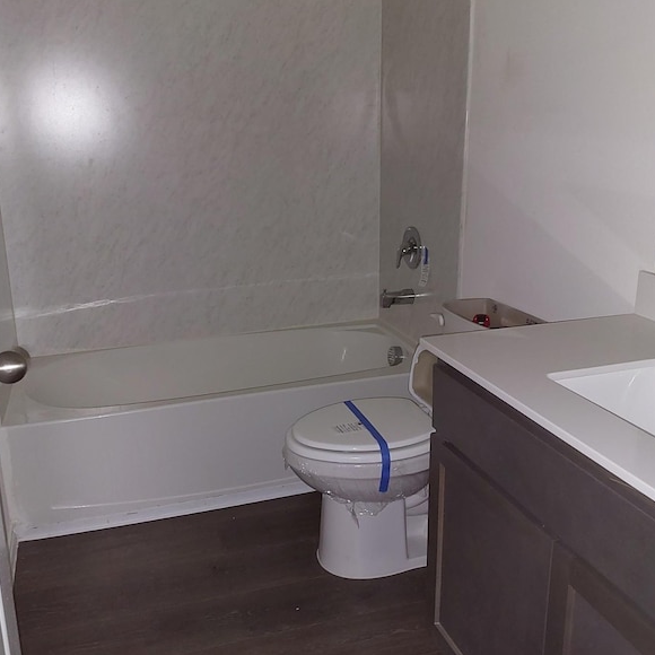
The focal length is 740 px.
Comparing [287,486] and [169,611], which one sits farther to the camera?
[287,486]

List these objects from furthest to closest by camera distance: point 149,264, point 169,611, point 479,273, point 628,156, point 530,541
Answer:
point 149,264, point 479,273, point 169,611, point 628,156, point 530,541

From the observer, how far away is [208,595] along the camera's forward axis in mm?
2132

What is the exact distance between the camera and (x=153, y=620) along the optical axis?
6.67ft

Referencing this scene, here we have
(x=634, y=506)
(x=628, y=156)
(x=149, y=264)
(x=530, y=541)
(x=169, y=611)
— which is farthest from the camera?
(x=149, y=264)

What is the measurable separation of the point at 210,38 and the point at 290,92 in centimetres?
38

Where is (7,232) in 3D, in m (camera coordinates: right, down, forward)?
(-1.22, -0.36, 2.82)

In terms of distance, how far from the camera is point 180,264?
3.05 meters

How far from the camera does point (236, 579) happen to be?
7.22ft

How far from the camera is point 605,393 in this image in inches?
56.1

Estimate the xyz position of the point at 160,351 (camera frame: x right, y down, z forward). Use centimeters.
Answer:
(-69, 10, 307)

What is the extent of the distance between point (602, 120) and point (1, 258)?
212 cm

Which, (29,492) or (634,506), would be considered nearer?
(634,506)

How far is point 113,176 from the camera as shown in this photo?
2.88 metres

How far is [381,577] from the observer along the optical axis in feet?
7.20

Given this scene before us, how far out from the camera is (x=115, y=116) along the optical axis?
283 centimetres

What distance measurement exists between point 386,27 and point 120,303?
5.13 ft

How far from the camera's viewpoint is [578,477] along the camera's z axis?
1.14 metres

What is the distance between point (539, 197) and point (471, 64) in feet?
1.86

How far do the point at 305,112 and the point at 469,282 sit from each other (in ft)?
3.52

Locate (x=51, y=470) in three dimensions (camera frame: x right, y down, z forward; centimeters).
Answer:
(-89, 46, 241)

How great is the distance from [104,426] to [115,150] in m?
1.10

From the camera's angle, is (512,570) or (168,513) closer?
(512,570)
